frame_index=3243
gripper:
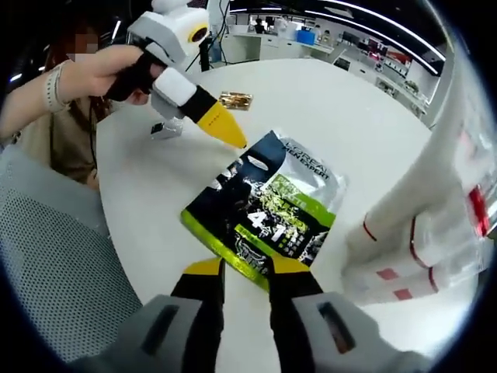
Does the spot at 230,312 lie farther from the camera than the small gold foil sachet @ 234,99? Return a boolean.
false

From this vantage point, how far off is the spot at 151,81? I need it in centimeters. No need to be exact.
10

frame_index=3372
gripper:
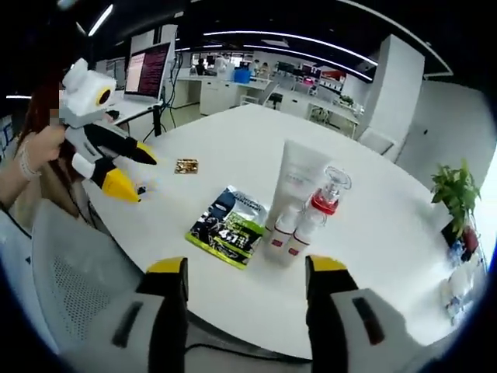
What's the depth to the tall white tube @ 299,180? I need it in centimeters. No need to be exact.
20

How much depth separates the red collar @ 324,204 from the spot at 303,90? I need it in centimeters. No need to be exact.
333

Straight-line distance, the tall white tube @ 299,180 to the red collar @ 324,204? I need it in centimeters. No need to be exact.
5

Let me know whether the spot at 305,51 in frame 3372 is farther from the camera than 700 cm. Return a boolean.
false

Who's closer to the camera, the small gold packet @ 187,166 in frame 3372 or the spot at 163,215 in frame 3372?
spot at 163,215 in frame 3372

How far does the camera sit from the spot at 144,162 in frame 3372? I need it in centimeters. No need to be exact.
23

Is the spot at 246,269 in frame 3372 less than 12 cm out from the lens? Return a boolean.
false

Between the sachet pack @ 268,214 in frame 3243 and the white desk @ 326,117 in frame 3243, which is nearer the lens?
sachet pack

